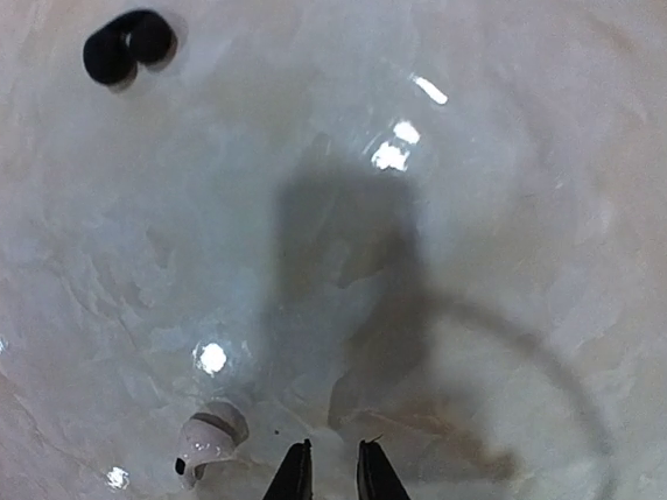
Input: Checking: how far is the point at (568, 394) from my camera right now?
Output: 4.0 inches
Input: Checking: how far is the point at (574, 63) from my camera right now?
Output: 3.5 inches
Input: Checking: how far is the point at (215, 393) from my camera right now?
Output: 4.3 inches
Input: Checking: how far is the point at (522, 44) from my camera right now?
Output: 3.6 inches
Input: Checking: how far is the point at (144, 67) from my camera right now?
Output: 3.9 inches
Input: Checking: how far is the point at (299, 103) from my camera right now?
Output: 3.8 inches
